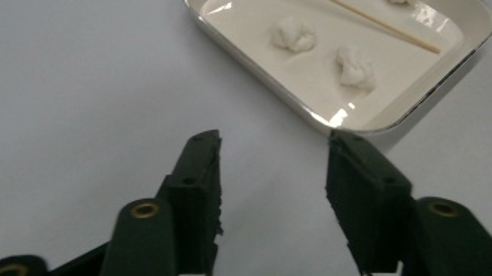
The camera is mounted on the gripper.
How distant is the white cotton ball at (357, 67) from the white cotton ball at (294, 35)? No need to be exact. It's about 0.04 m.
